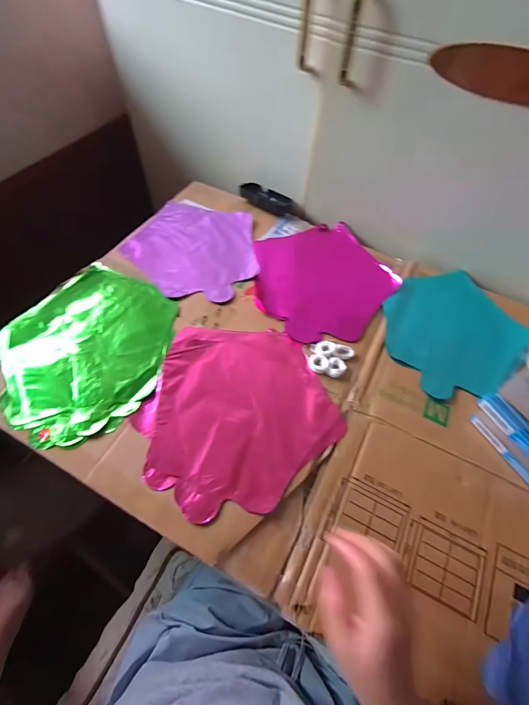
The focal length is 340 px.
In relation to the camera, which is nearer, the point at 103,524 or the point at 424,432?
the point at 424,432

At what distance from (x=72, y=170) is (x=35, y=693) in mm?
1134

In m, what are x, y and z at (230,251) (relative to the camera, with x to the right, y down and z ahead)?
(-0.061, -0.182, 0.618)

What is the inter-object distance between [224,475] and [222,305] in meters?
0.266

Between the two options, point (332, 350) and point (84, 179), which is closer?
point (332, 350)

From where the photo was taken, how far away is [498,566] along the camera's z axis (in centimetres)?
38.6

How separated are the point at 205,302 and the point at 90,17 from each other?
2.939 ft

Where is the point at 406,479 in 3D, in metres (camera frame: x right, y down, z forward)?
(0.177, 0.158, 0.428)

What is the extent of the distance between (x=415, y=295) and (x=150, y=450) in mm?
477

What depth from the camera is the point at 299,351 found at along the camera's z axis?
19.98 inches

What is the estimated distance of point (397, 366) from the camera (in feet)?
1.659

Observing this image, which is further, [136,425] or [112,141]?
[112,141]

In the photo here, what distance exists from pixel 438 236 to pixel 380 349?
25.4 cm

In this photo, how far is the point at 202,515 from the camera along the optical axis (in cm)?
38.9

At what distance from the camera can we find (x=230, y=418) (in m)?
0.448

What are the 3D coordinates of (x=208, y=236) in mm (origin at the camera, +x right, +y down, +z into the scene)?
(-106, -218, 642)

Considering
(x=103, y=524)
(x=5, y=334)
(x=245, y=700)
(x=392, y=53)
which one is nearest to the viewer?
(x=245, y=700)

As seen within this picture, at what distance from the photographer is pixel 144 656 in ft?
1.475

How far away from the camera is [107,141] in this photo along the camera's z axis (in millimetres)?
872

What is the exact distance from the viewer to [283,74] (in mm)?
580

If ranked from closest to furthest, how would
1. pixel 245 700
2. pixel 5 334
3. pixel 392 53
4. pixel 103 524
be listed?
pixel 245 700, pixel 392 53, pixel 5 334, pixel 103 524

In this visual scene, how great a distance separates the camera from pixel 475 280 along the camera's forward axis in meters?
0.610

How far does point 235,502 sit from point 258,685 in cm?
20.5
